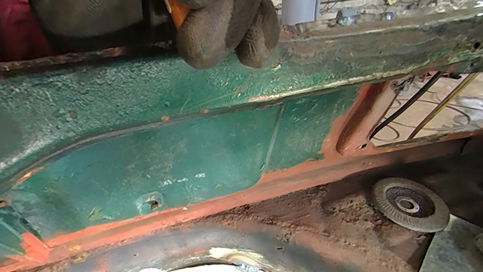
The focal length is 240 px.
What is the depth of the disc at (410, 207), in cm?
31.9
